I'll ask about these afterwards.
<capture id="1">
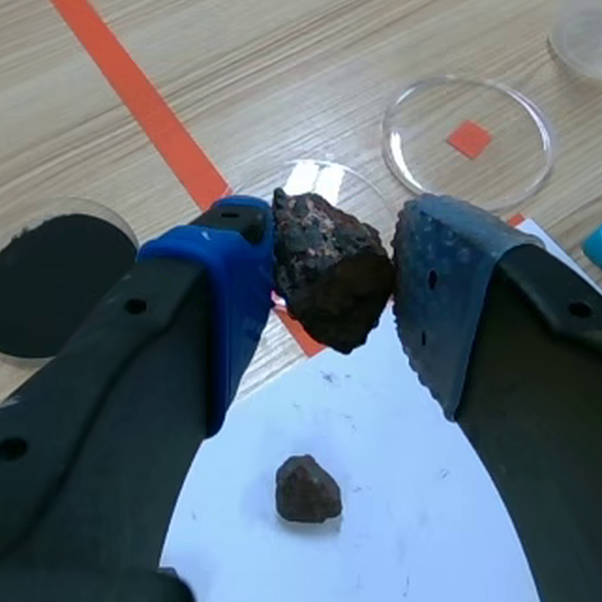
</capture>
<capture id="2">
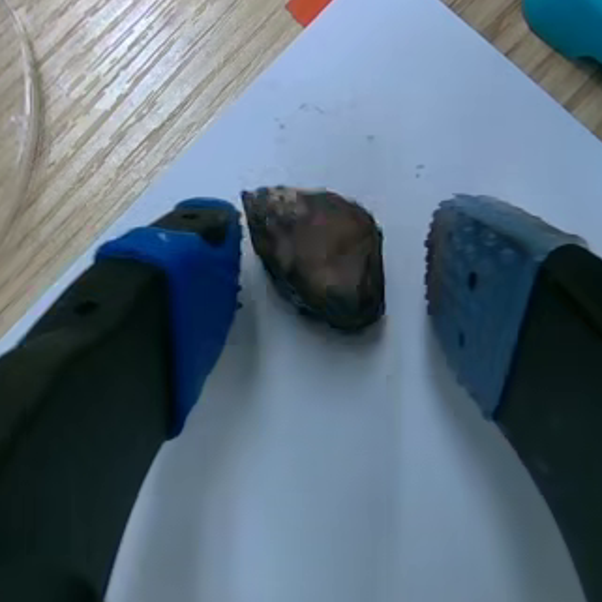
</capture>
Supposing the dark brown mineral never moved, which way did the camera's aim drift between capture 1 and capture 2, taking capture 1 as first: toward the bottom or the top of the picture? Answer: The bottom
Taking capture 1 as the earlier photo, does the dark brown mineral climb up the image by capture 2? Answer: Yes
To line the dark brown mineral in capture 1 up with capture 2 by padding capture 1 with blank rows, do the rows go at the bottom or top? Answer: Bottom
